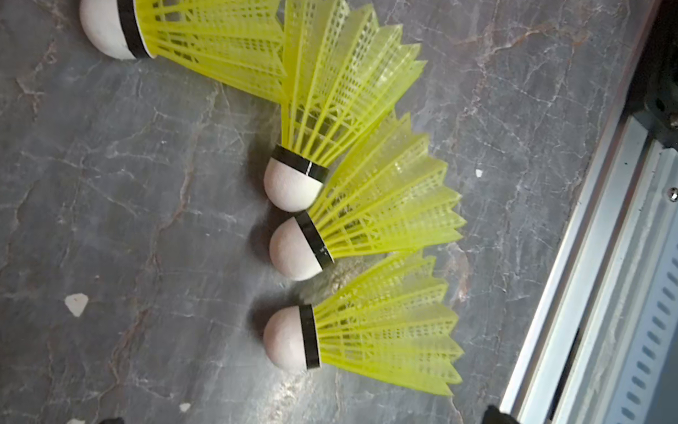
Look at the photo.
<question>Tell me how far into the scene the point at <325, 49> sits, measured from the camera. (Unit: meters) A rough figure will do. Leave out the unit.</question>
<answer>0.14</answer>
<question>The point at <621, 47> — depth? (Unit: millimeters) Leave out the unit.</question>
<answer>282</answer>
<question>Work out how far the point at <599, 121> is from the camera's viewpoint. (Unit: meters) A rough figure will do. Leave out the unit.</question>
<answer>0.27</answer>
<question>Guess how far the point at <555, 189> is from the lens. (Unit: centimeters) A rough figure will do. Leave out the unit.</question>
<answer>26</answer>
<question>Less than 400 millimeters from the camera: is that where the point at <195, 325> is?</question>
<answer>Yes</answer>
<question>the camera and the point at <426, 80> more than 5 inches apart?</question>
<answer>Yes</answer>
